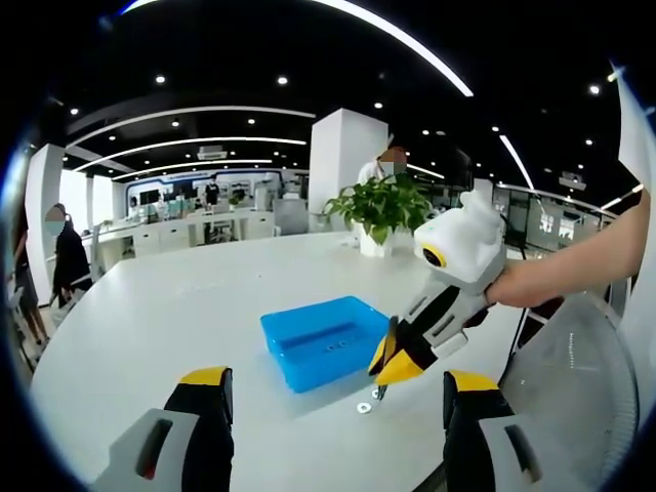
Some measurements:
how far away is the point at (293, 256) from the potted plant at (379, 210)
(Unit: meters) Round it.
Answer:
0.36 meters
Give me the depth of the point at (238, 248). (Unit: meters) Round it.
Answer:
0.89 meters
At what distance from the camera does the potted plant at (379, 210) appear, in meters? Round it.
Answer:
0.70 meters
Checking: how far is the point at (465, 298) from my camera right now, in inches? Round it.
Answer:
7 inches
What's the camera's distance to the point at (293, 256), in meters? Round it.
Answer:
0.80 meters
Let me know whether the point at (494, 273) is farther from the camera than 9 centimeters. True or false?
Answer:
true
